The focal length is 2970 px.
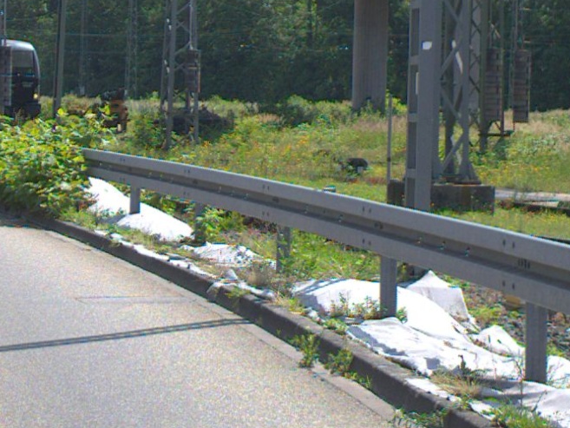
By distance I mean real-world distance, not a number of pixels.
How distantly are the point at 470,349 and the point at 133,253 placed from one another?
31.1 feet

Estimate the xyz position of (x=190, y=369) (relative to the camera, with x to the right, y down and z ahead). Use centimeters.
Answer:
(-50, 82, 1579)

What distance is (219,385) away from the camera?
15.0m

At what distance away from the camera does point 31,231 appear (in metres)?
29.8

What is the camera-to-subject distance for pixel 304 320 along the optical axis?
1837 cm

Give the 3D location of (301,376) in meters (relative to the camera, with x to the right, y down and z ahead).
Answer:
(0.08, 0.84, 15.48)

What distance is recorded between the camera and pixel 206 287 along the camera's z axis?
22.2 meters

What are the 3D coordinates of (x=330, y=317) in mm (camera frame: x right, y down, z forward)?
(273, 621, 18137)

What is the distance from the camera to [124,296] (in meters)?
21.0

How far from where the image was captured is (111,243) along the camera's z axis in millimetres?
27280

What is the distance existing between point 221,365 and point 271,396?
5.28ft

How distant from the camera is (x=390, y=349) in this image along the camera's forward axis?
15894 mm

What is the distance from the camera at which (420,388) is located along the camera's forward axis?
14.3m

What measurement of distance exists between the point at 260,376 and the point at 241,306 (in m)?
4.61

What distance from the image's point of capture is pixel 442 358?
1552cm

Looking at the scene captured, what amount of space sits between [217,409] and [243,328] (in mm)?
4373

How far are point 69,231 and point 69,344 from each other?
12529 mm
